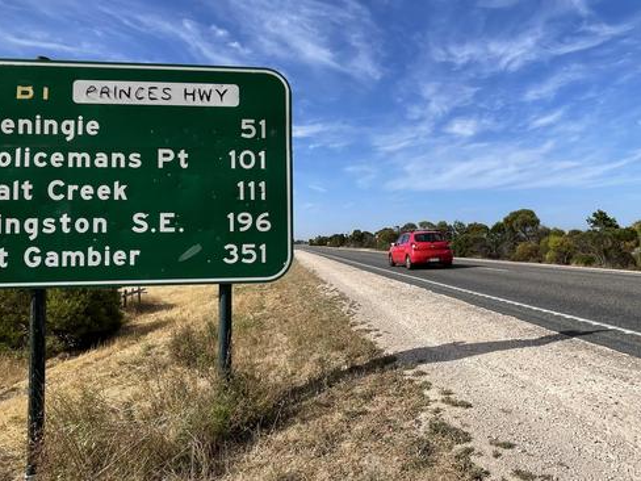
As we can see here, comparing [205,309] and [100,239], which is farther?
[205,309]

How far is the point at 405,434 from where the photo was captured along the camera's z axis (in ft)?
12.0

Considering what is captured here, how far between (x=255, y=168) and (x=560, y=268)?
19053 mm

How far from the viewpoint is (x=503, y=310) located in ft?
30.5

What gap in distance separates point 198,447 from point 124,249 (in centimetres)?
167

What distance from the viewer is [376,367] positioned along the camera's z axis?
5.51 m

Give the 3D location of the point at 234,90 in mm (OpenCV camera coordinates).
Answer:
(-725, -1279, 4382)

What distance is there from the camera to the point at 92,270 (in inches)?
161

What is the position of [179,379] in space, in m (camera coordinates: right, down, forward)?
(-1.30, 1.29, 4.82)

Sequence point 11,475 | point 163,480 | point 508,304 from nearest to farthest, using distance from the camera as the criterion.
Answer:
point 163,480 < point 11,475 < point 508,304

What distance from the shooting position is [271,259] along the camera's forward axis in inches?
173

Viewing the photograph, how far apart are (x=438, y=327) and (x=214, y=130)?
16.2 feet

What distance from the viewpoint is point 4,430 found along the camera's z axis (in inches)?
253

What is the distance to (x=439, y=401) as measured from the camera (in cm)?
431

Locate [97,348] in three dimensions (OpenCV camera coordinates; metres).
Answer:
(-6.54, 3.20, 15.50)

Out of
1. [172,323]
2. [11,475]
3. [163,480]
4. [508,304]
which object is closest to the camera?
[163,480]

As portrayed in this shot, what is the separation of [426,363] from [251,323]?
4889 millimetres

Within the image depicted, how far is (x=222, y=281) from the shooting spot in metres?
4.28

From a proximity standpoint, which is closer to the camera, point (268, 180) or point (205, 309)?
point (268, 180)

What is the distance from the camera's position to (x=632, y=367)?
506 cm

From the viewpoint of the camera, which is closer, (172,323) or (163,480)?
(163,480)

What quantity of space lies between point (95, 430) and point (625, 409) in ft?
13.0

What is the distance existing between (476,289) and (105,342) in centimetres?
1191
